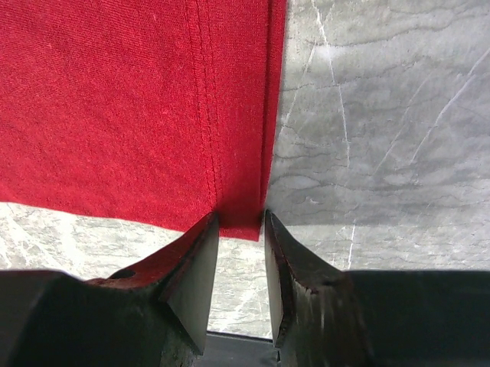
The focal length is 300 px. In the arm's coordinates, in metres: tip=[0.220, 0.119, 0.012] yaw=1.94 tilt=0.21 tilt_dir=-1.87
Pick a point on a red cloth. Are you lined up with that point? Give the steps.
Red cloth: pixel (138, 103)
Spot straight below the gripper: (241, 217)
Offset right in the image ≈ -0.038 m
Offset up in the image ≈ 0.059 m
Image right, in the arm's axes = (cos(yaw), sin(yaw)) = (cos(1.94), sin(1.94)) = (-0.361, 0.933)
Image up, in the arm's axes = (-sin(yaw), cos(yaw)) = (-0.933, -0.361)
Move = offset right × image right + offset up × image up = -0.038 × (-0.361, 0.933) + 0.059 × (-0.933, -0.361) = (-0.041, -0.057) m
Target = tip + move = (0.220, 0.119) + (-0.041, -0.057) = (0.179, 0.062) m
Length of the move = √((-0.041)² + (-0.057)²) = 0.070 m
Lined up (within 0.02 m)? 0.070 ≥ 0.02, so no
